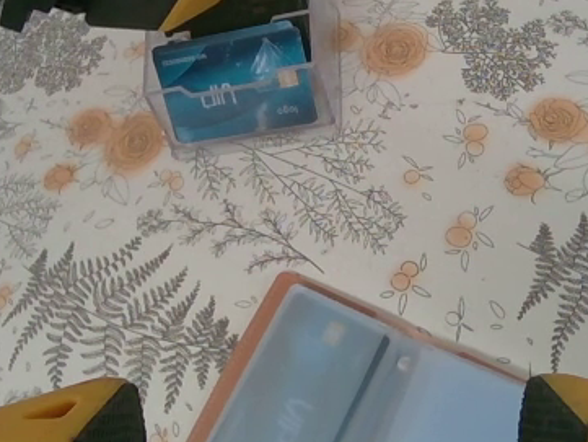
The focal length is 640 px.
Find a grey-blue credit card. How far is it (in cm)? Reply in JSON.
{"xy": [295, 413], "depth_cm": 29.3}
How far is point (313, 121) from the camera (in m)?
0.365
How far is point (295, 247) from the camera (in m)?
0.345
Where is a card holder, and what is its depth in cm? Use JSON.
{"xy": [368, 429], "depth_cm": 28.1}
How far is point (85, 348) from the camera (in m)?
0.350
